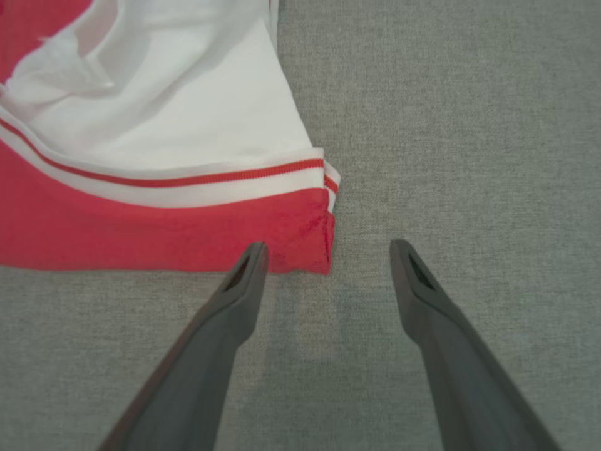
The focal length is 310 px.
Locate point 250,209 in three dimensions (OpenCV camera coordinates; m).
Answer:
(-0.020, -0.006, 0.127)

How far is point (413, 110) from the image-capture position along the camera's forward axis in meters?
0.150

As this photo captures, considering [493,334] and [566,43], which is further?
[566,43]

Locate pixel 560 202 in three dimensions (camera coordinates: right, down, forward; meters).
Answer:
(0.124, -0.011, 0.138)

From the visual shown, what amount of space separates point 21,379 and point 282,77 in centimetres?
18.2

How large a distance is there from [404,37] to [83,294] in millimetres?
203

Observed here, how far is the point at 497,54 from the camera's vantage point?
155 millimetres

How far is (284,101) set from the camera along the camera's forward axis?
138 millimetres

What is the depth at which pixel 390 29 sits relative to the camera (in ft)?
0.527

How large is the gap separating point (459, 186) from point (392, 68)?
0.228 feet

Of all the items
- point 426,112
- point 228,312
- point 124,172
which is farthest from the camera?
point 426,112

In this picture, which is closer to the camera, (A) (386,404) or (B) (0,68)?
(A) (386,404)

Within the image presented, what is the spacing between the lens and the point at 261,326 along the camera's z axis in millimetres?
135

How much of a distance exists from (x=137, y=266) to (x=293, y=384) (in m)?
0.085

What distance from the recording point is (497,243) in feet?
0.446

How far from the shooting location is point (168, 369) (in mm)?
62

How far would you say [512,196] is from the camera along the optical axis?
14.0 centimetres

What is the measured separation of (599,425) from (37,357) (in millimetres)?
253

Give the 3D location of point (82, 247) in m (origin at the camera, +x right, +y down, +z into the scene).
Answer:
(-0.093, 0.010, 0.134)

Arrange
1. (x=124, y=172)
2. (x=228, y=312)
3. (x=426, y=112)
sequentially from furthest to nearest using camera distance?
(x=426, y=112)
(x=124, y=172)
(x=228, y=312)

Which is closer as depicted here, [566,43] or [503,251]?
[503,251]

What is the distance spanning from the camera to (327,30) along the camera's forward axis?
0.531ft

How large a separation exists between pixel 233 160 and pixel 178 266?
5.3 cm
